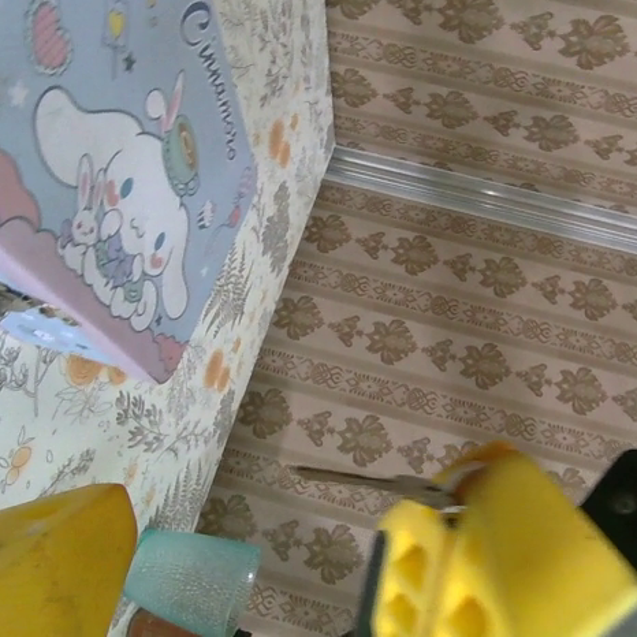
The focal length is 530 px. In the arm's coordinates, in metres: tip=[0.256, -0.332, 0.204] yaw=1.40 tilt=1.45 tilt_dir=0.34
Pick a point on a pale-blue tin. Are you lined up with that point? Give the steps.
Pale-blue tin: at (90, 186)
Going straight down, the gripper lands: left of the picture
Gap right in the picture ≈ 0.055 m
Gap up in the picture ≈ -0.064 m
Picture right, in the arm's axes = (cos(yaw), sin(yaw)) = (cos(1.40), sin(1.40)) = (0.170, 0.985)
Picture up, in the arm's axes = (-sin(yaw), cos(yaw)) = (-0.985, 0.170)
Move = gap right × picture right + gap up × picture up = 0.055 × (0.170, 0.985) + (-0.064) × (-0.985, 0.170) = (0.072, 0.043) m
Target = tip + move = (0.256, -0.332) + (0.072, 0.043) = (0.328, -0.289) m
Distance to move = √(0.072² + 0.043²) = 0.084 m
Lined up (within 0.02 m)? 0.084 ≥ 0.02, so no
